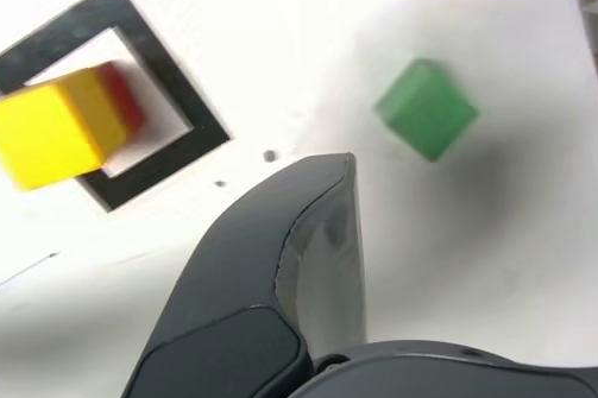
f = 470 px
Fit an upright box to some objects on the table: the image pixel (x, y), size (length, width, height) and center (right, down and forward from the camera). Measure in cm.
green cube: [425, 107]; [4.5, 4.2, 4.1]; [7.3, -5.7, 27.2] cm

